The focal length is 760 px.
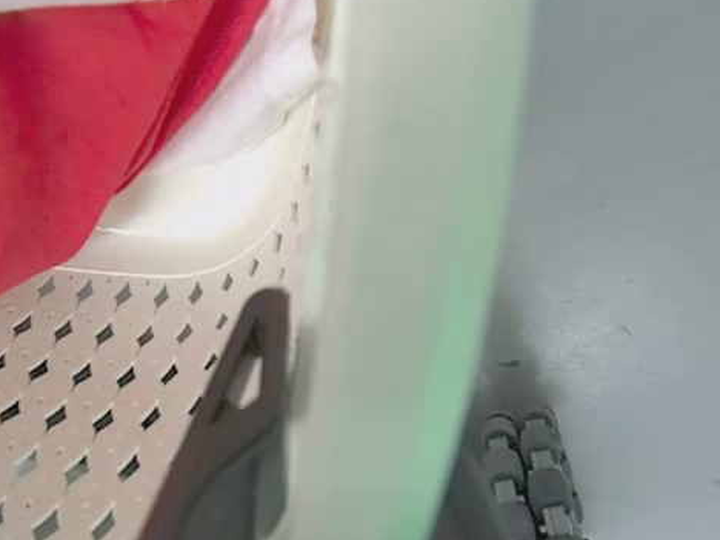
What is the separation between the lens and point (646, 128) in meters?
0.433

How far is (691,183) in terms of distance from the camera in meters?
0.443

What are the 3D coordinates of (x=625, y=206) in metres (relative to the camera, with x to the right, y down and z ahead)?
(0.153, -0.038, 0.451)

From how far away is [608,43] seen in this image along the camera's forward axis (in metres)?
0.417

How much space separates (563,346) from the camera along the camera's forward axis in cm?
48.5

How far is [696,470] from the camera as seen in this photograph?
51.2cm

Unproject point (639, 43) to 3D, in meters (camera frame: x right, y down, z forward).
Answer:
(0.149, -0.123, 0.416)

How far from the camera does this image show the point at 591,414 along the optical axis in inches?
19.74

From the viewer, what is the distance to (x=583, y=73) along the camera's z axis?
1.392 feet

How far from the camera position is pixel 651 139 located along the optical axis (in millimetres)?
435

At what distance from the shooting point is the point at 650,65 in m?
0.420
